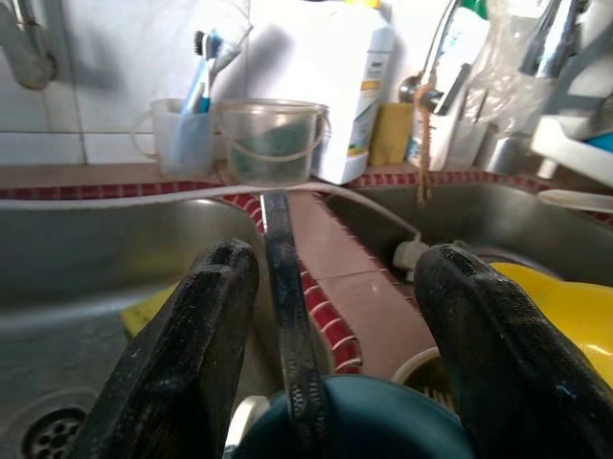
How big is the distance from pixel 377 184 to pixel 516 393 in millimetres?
498

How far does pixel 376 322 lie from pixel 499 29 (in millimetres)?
453

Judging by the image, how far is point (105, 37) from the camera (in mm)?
403

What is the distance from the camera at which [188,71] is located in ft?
1.480

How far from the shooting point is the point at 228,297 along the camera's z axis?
0.239ft

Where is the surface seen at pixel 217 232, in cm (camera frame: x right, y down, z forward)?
(-10.7, 0.8, 44.7)

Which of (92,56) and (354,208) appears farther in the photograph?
(354,208)

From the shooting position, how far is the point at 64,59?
39.7 centimetres

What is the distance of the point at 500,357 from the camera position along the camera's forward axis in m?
0.065

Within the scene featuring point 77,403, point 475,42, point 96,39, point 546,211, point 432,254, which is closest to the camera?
point 432,254

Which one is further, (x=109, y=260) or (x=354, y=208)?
(x=354, y=208)

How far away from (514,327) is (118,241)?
43.1 cm

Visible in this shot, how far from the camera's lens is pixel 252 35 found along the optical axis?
1.515ft

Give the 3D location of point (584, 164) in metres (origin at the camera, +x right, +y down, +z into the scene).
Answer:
(0.408, -0.091, 0.569)

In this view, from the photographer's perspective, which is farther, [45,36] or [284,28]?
[284,28]

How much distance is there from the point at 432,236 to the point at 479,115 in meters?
0.201

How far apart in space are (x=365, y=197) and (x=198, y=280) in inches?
18.93

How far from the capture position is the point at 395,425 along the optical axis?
10.5cm

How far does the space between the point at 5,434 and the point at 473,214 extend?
0.663m

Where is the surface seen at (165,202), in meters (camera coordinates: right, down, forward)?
(-0.157, -0.026, 0.418)

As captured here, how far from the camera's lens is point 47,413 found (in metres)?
0.353

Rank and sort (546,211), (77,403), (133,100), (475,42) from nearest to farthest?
(77,403) < (133,100) < (475,42) < (546,211)

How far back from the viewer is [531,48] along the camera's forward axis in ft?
1.341
